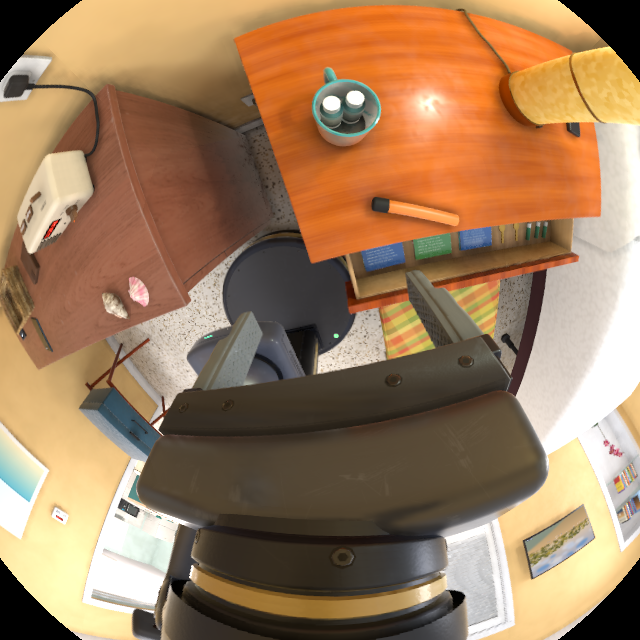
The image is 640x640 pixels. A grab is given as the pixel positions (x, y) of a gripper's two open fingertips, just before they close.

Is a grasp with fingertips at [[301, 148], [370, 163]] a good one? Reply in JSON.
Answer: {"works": false, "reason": "misses"}

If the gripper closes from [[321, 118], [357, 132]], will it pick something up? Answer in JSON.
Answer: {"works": false, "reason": "too_narrow"}

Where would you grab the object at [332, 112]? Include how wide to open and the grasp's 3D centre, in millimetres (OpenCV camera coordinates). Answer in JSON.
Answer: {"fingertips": [[310, 108], [379, 122]], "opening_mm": 90, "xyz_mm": [32, -261, 225]}

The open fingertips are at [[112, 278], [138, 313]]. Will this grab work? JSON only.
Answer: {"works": false, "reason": "misses"}

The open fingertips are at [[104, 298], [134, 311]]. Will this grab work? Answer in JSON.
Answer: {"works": true}

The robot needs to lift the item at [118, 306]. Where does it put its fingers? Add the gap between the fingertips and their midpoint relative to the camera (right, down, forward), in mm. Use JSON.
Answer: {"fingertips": [[105, 285], [128, 320]], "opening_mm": 87, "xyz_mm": [-395, -33, 350]}

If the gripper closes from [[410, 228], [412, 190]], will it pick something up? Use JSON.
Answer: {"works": true}

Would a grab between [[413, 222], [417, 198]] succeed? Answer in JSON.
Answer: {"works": true}

